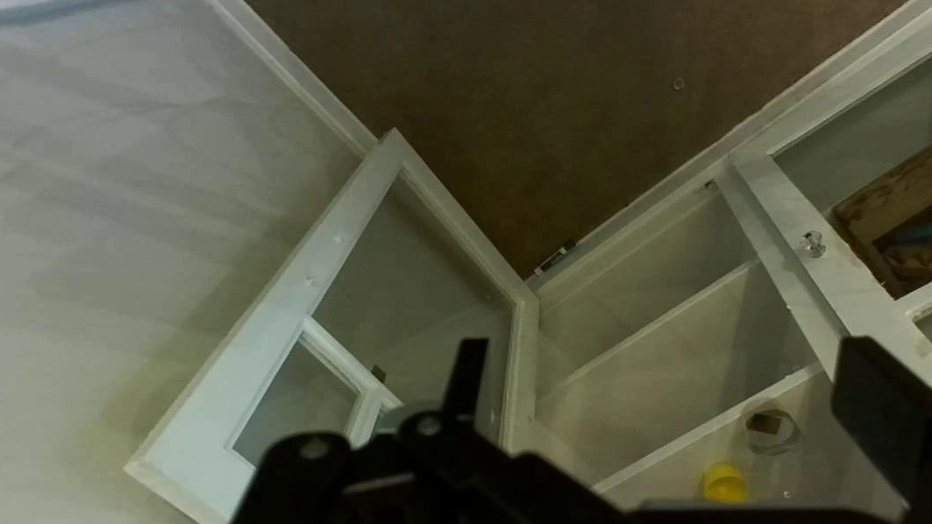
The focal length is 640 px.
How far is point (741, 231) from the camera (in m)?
1.215
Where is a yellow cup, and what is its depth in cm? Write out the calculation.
Pixel: (723, 483)
Opposite edges: (702, 481), (747, 484)
Apparent size = √((747 - 702)² + (484 - 481)²) = 45 px
True size ≈ 5.8 cm
Depth = focal length · true size / apparent size = 640 · 5.8 / 45 = 82.5 cm
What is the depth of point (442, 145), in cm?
134.1
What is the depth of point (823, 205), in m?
1.101
